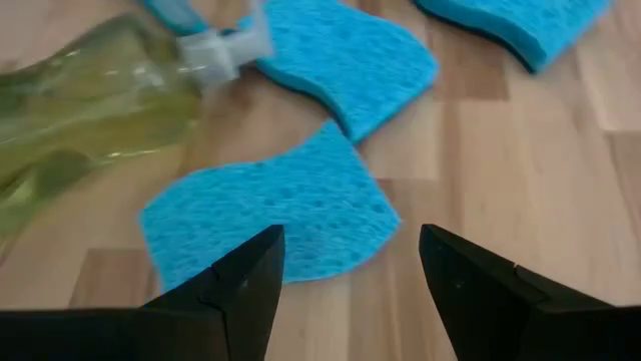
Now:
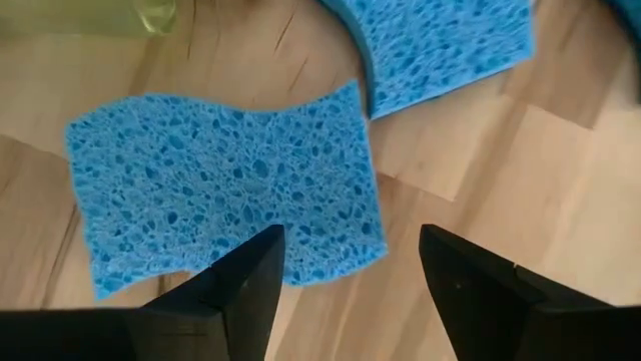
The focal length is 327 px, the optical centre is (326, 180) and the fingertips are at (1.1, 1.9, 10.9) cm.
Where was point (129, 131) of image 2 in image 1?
[185, 201]
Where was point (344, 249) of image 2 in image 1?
[368, 230]
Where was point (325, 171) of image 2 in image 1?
[333, 179]
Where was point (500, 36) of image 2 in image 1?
[414, 65]
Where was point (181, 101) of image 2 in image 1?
[217, 169]
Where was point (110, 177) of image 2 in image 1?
[177, 238]
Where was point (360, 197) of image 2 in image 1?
[365, 188]
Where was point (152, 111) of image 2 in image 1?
[198, 182]
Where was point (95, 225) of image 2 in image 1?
[171, 277]
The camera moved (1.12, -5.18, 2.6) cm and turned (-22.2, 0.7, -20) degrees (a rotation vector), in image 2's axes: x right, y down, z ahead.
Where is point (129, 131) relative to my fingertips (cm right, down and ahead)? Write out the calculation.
Match in image 1: (185, 201)
Lens distortion: small
Corrected for the turn = (185, 201) rotated by (22.2, -0.7, 20) degrees = (193, 16)
Disparity in y = 16 - 131 = -115 px
Pixels from centre = 16 - 180 = -164 px
Depth = (focal length * move down - pixels from centre * move ahead) / disparity = (327 * (-5.18) - (-164) * 2.6) / (-115) = (-1693.86 - (-426.4)) / (-115) = -1267.46 / (-115) = 11.0 cm
Right of the camera = (x - centre x) * depth / focal length = (129 - 326) * 11.0 / 327 = -6.6 cm
Down from the camera = (y - centre y) * depth / focal length = (131 - 180) * 11.0 / 327 = -1.6 cm
From the fingertips = (right, down, depth) - fingertips = (-6.6, -1.6, 11.0) - (1.1, 1.9, 10.9) = (-7.7, -3.5, 0.1) cm
Is that point where the fingertips would close? no
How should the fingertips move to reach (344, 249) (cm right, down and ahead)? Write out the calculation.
Match in image 1: (368, 230)
Lens distortion: small
Corrected for the turn = (368, 230) rotated by (22.2, -0.7, 20) degrees = (367, 115)
Disparity in y = 115 - 249 = -134 px
Pixels from centre = 115 - 180 = -65 px
Depth = (focal length * move down - pixels from centre * move ahead) / disparity = (327 * (-5.18) - (-65) * 2.6) / (-134) = (-1693.86 - (-169)) / (-134) = -1524.86 / (-134) = 11.4 cm
Right of the camera = (x - centre x) * depth / focal length = (344 - 326) * 11.4 / 327 = 0.6 cm
Down from the camera = (y - centre y) * depth / focal length = (249 - 180) * 11.4 / 327 = 2.4 cm
From the fingertips = (right, down, depth) - fingertips = (0.6, 2.4, 11.4) - (1.1, 1.9, 10.9) = (-0.5, 0.5, 0.5) cm
Is that point where the fingertips would close? yes
